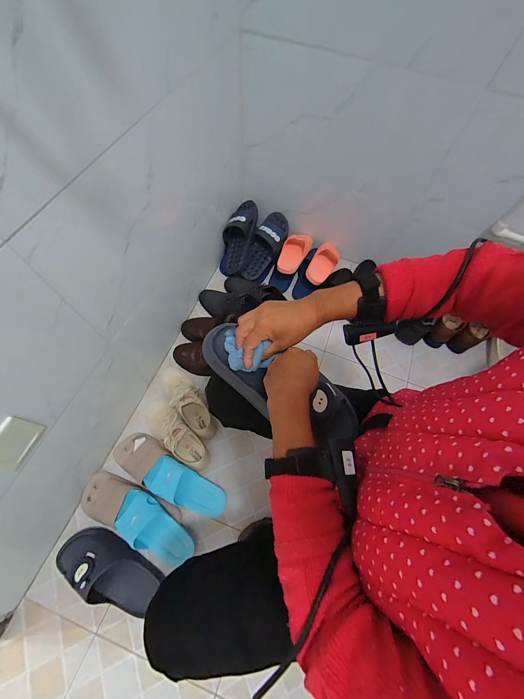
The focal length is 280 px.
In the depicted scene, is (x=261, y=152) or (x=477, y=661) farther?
(x=261, y=152)

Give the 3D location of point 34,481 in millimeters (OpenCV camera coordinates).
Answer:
(-555, 324, 668)

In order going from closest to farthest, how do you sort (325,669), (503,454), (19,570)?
1. (503,454)
2. (325,669)
3. (19,570)

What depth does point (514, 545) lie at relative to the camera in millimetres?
140

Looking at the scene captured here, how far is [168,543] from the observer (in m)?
0.680

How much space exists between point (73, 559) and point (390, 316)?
85.0 cm

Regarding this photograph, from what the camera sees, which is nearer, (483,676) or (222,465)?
(483,676)

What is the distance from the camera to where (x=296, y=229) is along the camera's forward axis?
45.88 inches

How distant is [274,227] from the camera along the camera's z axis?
3.441 ft

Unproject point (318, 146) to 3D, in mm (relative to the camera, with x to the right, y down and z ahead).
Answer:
(189, -680, 935)

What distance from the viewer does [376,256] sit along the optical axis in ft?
3.890

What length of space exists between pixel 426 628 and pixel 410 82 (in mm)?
1060

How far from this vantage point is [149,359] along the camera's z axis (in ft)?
3.031

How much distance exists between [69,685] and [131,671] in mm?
134

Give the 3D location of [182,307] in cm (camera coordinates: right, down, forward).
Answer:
(-30.1, -15.7, 103.5)

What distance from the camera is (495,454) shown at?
0.552 feet

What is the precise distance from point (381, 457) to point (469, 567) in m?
0.126

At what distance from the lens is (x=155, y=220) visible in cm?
93.3

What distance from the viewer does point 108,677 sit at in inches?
23.92

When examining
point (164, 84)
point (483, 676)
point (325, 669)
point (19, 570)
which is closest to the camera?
point (483, 676)

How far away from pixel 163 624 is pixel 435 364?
1.073 metres

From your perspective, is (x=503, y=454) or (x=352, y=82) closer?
(x=503, y=454)

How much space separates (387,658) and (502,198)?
3.927 feet
